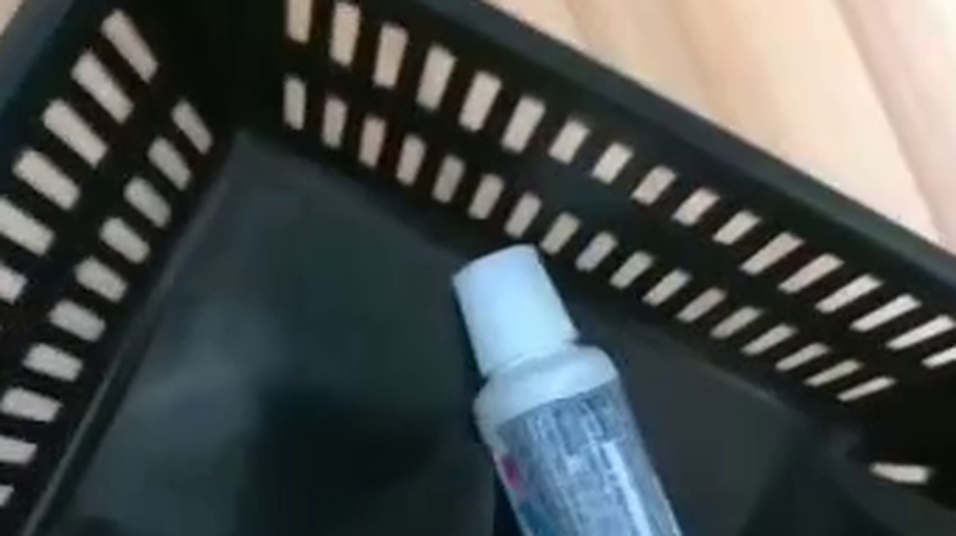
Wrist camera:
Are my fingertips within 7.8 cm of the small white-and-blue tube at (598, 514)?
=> Yes
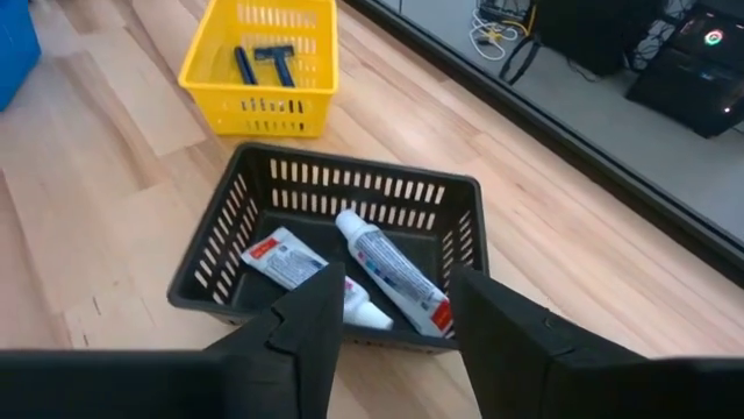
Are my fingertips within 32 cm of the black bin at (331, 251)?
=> Yes
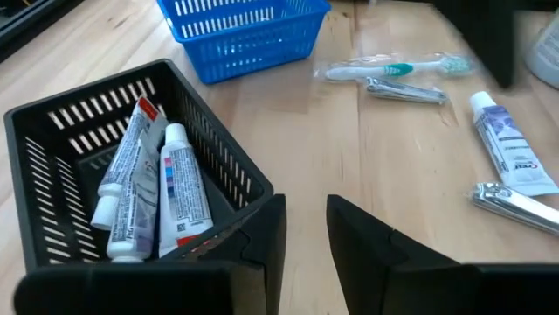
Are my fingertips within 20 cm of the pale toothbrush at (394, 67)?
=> No
